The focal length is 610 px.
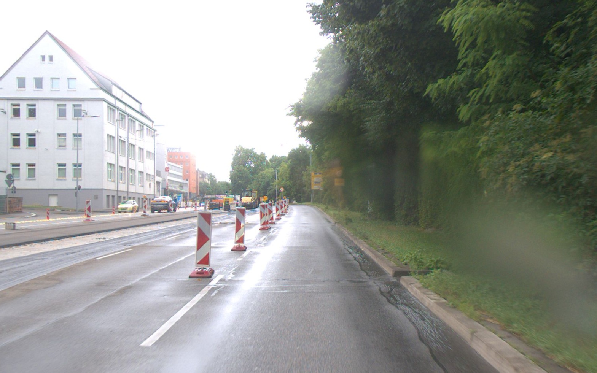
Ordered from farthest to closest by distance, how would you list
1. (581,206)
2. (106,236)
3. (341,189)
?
(341,189) > (106,236) > (581,206)

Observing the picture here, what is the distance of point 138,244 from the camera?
21.5 meters

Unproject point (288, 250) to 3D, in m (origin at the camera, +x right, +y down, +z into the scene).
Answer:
(-0.30, 1.83, 18.45)

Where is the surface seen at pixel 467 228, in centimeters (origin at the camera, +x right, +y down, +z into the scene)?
(585, 139, 2107)

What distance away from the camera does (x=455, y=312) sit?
7731 mm

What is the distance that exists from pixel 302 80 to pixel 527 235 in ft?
80.0

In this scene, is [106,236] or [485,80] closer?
[485,80]

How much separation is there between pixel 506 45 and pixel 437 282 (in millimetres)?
4462

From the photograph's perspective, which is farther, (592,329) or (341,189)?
(341,189)

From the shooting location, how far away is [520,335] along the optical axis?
6400 millimetres

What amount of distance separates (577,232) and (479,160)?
12.6 ft

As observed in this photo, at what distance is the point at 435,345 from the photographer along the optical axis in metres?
6.63

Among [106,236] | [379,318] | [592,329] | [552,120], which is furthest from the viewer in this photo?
[106,236]

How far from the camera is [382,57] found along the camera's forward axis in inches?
610

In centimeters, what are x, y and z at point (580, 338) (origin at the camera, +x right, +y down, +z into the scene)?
(267, 138, 569)

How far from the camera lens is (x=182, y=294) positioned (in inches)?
403

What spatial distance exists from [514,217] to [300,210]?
151 ft

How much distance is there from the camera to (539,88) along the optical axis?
1175 cm

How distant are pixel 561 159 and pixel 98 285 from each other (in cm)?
798

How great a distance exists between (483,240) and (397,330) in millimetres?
10986

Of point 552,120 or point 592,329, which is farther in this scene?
point 552,120

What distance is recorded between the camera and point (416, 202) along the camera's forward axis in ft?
99.2

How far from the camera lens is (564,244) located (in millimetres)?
8993
